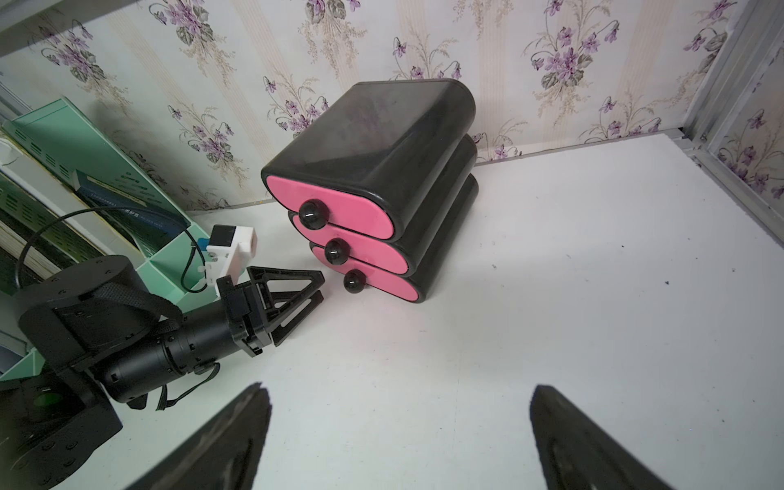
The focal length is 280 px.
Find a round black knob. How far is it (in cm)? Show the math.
Position in the image: (314, 211)
Endpoints: (303, 225), (324, 203)
Apparent size = sqrt((324 - 303)^2 + (225 - 203)^2) = 30 px
Real size: about 3.0 cm
Distance = focal length * real size / apparent size = 280 * 3.0 / 30 = 28.0 cm
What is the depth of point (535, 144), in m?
0.51
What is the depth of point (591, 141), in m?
0.50
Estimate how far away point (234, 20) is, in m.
0.42
